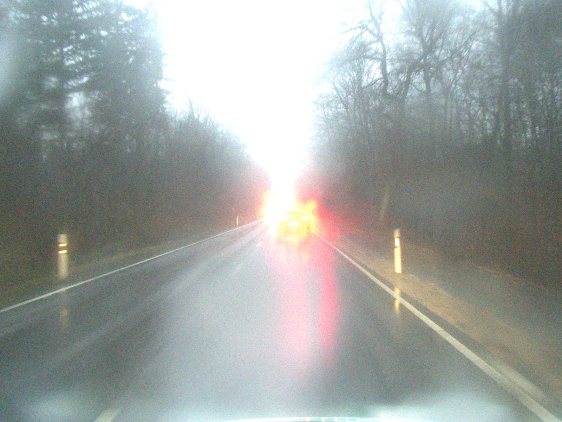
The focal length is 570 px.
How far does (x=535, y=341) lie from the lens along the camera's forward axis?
7.13m

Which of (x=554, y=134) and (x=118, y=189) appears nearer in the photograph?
(x=554, y=134)

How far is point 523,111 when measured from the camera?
2304 centimetres

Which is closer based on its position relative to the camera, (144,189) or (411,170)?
(411,170)

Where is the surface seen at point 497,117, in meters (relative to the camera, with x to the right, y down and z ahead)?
(13.14, -5.40, 33.88)

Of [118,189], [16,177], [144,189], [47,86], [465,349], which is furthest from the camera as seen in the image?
[144,189]

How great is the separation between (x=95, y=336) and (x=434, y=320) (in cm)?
457

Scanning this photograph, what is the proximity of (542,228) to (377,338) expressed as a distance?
1434cm

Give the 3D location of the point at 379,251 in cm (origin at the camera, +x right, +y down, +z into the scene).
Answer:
(252, 98, 1440)

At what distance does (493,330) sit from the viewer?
760 centimetres

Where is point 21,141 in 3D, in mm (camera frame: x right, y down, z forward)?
(-13379, -3423, 29940)

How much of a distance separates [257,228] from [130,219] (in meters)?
15.6

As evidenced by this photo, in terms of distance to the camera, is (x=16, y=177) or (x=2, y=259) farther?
(x=16, y=177)

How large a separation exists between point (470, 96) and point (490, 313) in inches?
1071

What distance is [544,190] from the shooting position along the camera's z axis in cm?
1791

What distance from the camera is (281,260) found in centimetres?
2762

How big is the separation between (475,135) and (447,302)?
937 inches

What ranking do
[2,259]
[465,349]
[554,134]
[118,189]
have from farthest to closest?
[118,189]
[2,259]
[554,134]
[465,349]

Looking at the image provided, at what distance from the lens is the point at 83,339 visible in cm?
697

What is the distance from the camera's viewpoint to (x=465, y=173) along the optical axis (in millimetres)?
32583

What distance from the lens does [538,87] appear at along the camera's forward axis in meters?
18.9

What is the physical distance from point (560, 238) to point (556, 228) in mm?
393

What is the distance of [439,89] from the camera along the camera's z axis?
106 ft
